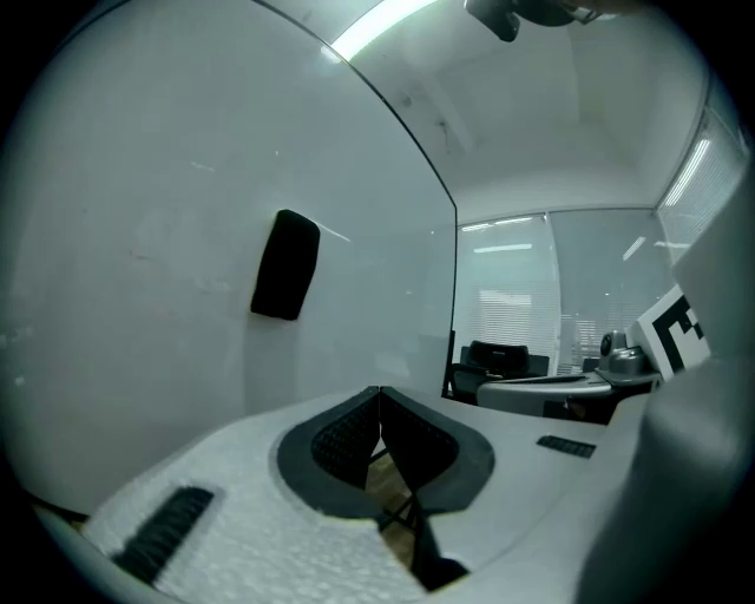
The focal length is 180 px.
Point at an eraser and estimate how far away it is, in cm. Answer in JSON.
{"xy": [286, 264], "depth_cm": 17.3}
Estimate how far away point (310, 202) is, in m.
0.204
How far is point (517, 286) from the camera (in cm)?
129.9
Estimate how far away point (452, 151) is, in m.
1.736
